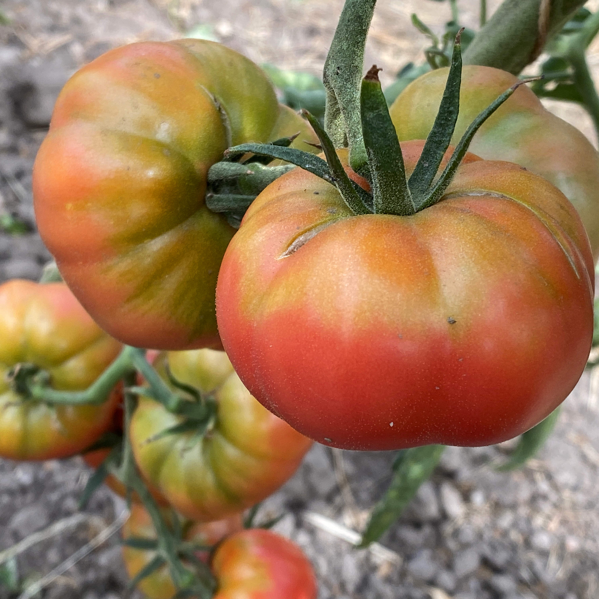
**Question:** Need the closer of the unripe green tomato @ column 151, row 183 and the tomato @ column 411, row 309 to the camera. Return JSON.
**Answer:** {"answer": "tomato"}

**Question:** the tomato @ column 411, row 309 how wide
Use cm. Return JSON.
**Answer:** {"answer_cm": 8.7}

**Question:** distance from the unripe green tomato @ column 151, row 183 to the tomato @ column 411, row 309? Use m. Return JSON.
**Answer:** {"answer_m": 0.096}

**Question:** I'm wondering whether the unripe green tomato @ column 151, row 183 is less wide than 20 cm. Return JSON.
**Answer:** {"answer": true}

